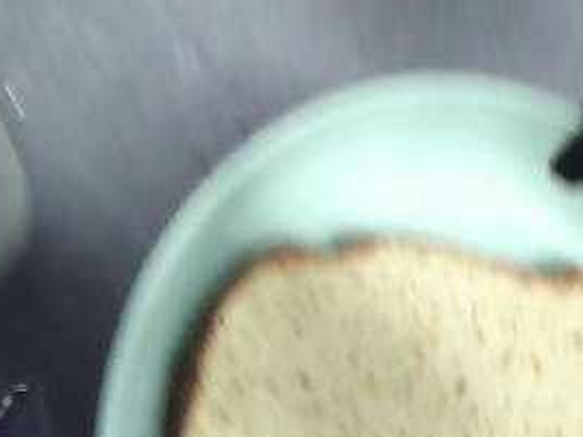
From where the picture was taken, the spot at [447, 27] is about 0.48 m away.
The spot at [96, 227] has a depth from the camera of 0.42 m.
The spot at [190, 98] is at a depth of 0.45 m.
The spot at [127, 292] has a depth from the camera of 0.41 m.
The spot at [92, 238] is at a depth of 0.42 m.
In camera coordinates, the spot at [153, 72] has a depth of 0.45 m.
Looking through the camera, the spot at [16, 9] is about 0.46 m away.
